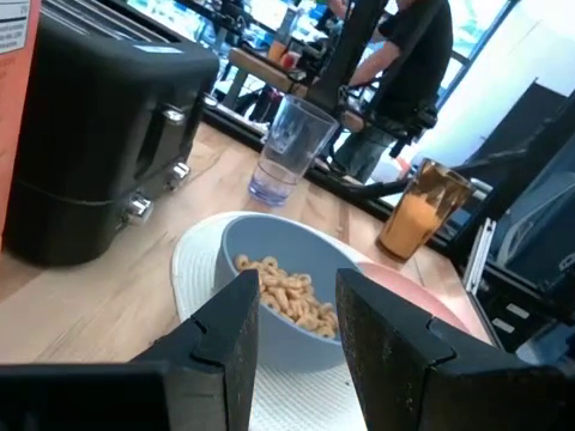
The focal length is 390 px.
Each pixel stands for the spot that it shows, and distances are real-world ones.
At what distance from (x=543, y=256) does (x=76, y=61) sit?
3.33 m

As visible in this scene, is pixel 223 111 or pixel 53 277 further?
pixel 223 111

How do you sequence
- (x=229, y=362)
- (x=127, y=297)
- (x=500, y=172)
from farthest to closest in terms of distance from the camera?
(x=500, y=172) → (x=127, y=297) → (x=229, y=362)

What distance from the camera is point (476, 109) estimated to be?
491.0 cm

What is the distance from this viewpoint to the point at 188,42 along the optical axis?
40.8cm

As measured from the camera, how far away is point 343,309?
0.323 ft

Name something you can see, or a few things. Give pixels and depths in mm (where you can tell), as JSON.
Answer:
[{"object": "table", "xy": [141, 297], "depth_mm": 306}, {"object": "cereal", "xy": [297, 314]}]

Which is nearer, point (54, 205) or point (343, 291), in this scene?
point (343, 291)

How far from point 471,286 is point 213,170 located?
0.50 metres

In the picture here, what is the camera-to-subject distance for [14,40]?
11.5 centimetres

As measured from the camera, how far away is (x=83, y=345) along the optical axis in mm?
246

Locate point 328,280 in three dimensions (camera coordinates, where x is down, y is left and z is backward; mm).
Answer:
(64, -39, -381)

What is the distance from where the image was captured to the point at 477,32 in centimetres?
470.0

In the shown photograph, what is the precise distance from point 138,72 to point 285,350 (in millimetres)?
207

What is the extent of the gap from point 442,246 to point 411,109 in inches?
63.56

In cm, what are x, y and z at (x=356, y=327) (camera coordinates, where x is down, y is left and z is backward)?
(2.5, -1.5, -8.9)

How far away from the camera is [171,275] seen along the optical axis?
1.130 feet

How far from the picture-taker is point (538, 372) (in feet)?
0.13
